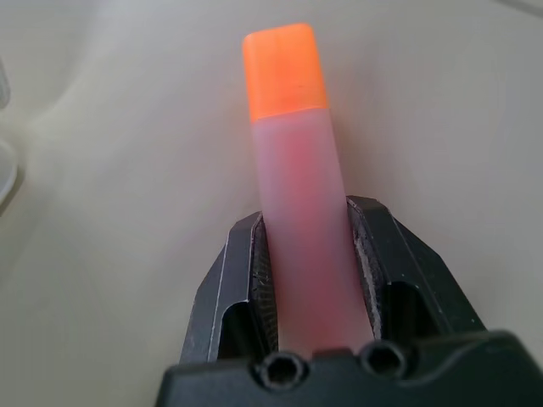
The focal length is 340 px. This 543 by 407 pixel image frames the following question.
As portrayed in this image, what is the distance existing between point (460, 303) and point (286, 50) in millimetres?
81

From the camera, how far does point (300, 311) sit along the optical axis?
3.36 inches

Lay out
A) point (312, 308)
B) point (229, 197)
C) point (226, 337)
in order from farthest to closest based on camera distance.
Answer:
point (229, 197) → point (312, 308) → point (226, 337)

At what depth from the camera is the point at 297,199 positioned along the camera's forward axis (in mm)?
91

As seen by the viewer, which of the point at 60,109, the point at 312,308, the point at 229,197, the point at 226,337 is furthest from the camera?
the point at 60,109

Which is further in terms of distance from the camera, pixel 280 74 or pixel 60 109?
pixel 60 109

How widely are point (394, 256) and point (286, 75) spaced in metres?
0.061

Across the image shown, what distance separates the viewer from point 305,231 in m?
0.089

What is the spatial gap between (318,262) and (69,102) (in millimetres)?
119

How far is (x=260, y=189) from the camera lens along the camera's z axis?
0.320 ft

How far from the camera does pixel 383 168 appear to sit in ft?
0.361

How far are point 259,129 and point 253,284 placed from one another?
0.048 meters

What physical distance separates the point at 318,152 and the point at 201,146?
0.043m

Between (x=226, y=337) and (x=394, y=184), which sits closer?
(x=226, y=337)

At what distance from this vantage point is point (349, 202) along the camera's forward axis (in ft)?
0.301

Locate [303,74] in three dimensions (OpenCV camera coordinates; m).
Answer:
(0.011, -0.038, 0.099)

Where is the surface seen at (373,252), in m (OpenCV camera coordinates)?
(0.022, 0.010, 0.070)

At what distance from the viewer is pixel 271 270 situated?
0.089m

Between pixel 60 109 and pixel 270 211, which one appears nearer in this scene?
pixel 270 211

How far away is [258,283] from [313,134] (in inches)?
1.81

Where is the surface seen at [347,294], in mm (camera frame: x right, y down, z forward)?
(21, 23, 85)

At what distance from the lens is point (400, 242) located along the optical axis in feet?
0.234

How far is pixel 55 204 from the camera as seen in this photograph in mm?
122
